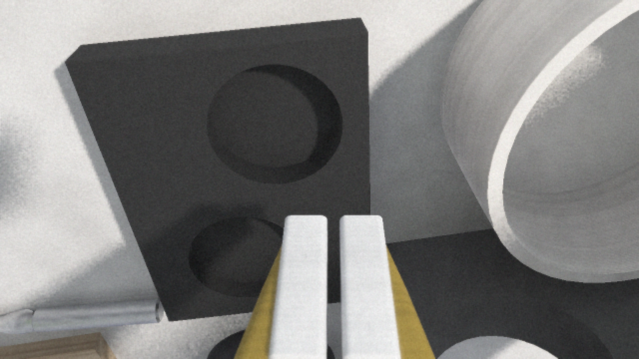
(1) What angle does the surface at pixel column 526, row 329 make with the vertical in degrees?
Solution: 56
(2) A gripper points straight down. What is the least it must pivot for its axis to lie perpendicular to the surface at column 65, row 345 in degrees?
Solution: 90
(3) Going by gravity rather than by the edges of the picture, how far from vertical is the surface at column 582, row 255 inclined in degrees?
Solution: 0
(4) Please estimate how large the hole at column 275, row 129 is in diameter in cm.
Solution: 4
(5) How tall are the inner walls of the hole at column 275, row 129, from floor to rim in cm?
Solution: 1
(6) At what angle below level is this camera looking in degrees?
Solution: 55
